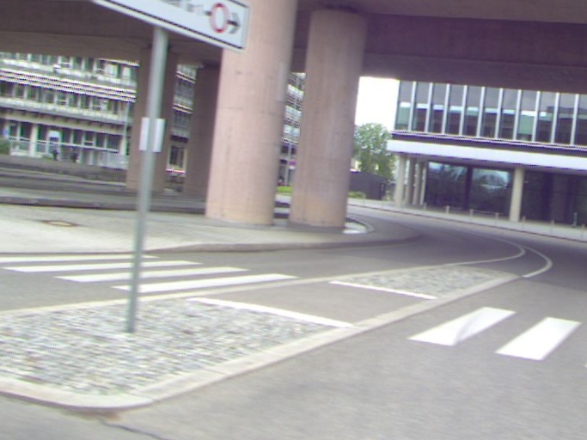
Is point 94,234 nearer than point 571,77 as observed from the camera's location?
Yes

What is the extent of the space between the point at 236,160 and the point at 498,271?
8.91 meters

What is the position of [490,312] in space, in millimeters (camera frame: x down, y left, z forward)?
(1338, -2960, 12477)

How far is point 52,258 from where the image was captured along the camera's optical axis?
1436cm

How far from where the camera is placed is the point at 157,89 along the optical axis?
46.5m

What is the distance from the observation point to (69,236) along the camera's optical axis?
684 inches

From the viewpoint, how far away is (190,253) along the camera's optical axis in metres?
17.6

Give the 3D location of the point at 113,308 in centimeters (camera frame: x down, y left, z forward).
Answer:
(92, 188, 956)

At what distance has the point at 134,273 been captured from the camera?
13.1 m

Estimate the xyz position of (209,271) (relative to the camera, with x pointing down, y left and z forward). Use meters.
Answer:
(0.82, 1.32, 14.20)

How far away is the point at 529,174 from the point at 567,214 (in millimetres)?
5053

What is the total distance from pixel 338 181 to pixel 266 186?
4.67m

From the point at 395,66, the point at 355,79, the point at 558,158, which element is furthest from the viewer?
the point at 558,158

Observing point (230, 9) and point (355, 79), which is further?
point (355, 79)

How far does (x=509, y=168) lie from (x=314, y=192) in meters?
50.9

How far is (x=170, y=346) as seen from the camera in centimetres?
778

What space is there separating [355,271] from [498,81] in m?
27.1

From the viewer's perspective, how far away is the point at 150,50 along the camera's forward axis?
1830 inches

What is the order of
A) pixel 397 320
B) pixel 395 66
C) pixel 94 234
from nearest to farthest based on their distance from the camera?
1. pixel 397 320
2. pixel 94 234
3. pixel 395 66

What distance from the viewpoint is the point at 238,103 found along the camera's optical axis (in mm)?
25267

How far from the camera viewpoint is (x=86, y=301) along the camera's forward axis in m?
10.0

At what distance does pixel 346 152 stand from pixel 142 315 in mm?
20954
